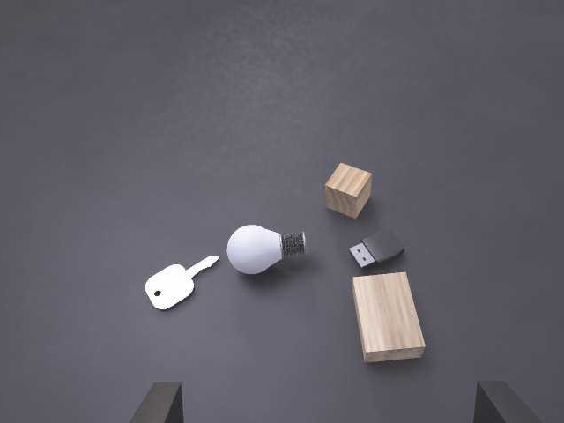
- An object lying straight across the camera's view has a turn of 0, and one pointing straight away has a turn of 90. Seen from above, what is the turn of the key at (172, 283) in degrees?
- 35°
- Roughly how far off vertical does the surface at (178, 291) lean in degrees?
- 90°
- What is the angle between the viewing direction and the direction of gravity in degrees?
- 39°
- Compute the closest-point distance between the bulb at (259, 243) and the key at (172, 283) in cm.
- 1.1cm
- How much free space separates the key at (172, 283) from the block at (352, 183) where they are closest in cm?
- 7.4cm
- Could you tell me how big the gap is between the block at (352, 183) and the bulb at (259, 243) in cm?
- 3.3cm
